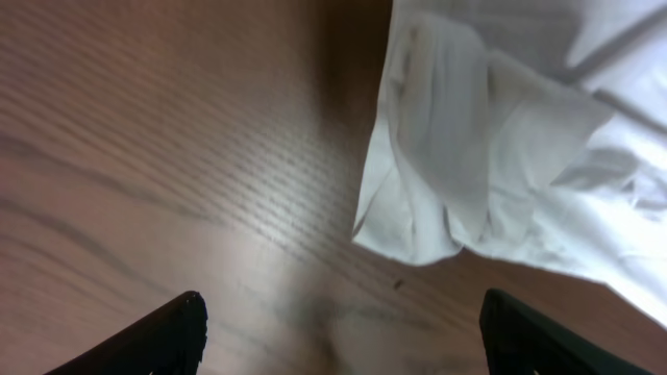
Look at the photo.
1. Would a 4.1 cm advance of the TCP along its approach vector fall short of the white cloth at pixel x=494, y=178?
Yes.
2. How far is the white cloth at pixel x=494, y=178 displaced sideways from the gripper fingers?
8.6 cm right.
